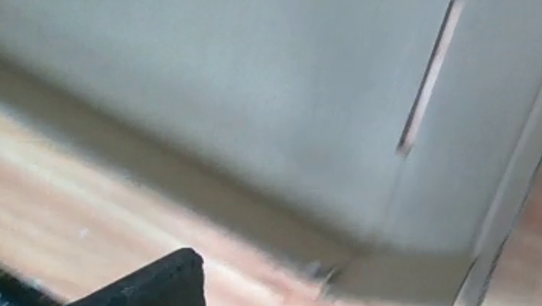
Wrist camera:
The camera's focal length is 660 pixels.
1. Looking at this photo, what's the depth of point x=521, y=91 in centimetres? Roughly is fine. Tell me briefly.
Roughly 18 cm.
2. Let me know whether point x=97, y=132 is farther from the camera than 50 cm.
Nope
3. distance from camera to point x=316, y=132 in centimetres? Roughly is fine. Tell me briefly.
Roughly 22 cm from the viewpoint.
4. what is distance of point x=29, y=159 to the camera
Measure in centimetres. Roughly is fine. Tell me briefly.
Looks like 30 cm.
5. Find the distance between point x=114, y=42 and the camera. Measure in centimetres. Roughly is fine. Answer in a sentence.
It's roughly 26 cm from the lens.
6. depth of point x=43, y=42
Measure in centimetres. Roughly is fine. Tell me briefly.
28 cm or so.
